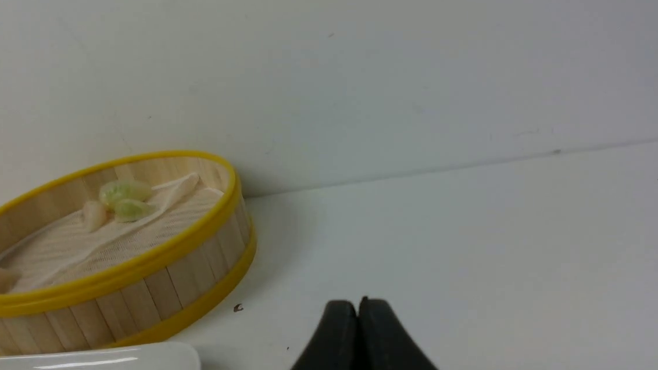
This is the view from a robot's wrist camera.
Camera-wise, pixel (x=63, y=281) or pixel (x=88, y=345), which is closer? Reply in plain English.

Of the two, pixel (x=63, y=281) and pixel (x=88, y=345), the one nearest the camera is pixel (x=88, y=345).

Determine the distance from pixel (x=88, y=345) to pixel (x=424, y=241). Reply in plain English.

The segment joining pixel (x=88, y=345) and pixel (x=424, y=241) has a length of 284 mm.

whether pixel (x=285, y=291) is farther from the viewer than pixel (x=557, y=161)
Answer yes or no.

No

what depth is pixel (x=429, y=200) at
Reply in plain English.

Pixel (x=429, y=200) lies at roughly 533 mm from the camera.

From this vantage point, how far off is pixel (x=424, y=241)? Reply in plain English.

Looking through the camera, pixel (x=424, y=241) is about 469 mm away.

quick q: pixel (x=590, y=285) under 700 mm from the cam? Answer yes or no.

Yes

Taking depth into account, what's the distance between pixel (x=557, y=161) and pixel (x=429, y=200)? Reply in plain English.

In the real scene, pixel (x=557, y=161) and pixel (x=429, y=200) are separated by 147 mm, point to point.

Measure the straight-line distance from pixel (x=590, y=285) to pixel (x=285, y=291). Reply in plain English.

The Euclidean distance from pixel (x=590, y=285) to pixel (x=285, y=291) measures 236 mm.

